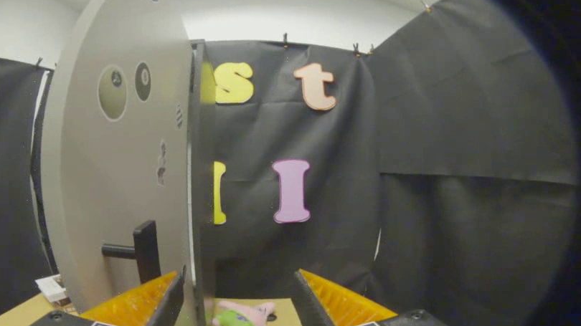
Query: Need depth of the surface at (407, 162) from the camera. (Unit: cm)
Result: 86.9
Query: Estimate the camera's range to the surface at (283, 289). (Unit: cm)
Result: 94.2
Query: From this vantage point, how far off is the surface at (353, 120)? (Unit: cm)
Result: 106.9
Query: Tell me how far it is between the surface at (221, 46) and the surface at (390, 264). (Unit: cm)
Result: 143.0
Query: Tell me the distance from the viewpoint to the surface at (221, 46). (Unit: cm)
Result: 97.2
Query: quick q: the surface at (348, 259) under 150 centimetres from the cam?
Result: yes
